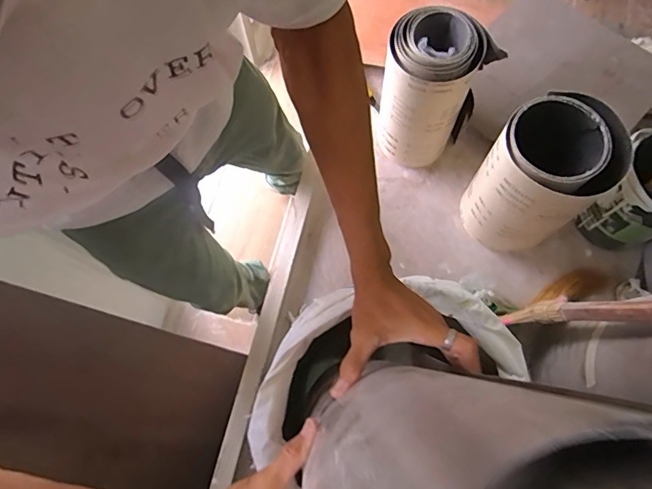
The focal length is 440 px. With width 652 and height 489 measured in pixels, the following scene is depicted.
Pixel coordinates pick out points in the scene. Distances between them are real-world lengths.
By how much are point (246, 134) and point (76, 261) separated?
46.1 centimetres

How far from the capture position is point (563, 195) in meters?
0.70

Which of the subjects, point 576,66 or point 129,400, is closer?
point 129,400

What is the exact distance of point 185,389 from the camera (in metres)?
0.93

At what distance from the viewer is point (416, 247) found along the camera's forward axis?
0.99 metres

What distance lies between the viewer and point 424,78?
772 mm

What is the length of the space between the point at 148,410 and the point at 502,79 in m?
1.05

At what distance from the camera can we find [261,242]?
55.72 inches

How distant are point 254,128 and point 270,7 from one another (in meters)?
0.38

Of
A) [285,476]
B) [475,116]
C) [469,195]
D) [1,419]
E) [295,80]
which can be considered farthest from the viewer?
[475,116]

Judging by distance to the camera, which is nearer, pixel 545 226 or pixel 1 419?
pixel 1 419

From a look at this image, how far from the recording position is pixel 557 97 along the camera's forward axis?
2.475ft

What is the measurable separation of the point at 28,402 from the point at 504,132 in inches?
32.18

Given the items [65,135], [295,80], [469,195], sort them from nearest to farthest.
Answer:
[65,135], [295,80], [469,195]

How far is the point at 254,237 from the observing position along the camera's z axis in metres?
1.42

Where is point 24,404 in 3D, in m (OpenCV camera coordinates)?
(-0.402, 0.213, 0.608)

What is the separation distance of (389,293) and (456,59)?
1.813 feet

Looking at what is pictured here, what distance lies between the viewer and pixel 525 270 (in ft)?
3.23

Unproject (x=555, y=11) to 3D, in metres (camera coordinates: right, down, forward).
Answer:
(0.581, -0.590, 1.102)

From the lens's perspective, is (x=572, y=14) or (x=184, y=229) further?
(x=572, y=14)

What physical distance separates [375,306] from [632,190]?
674 mm

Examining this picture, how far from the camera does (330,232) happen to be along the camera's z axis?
1003 millimetres

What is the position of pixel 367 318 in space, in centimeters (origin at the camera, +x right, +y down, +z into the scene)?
(4.0, 7.1, 42.8)
